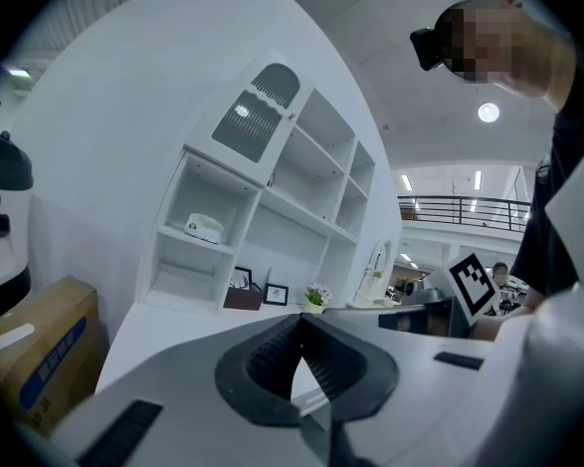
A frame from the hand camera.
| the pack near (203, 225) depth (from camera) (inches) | 18.3 |
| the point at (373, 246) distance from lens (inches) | 60.0 |
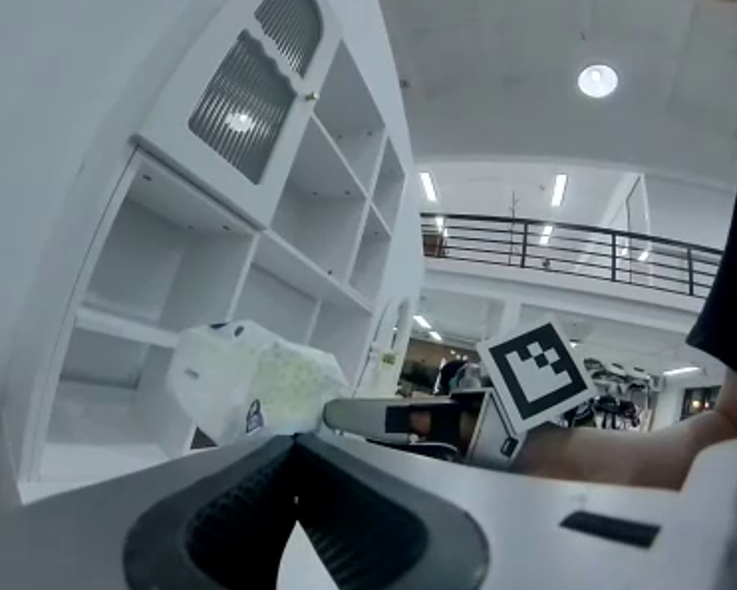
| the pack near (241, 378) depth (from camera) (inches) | 7.0 |
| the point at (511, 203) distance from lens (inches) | 216.9 |
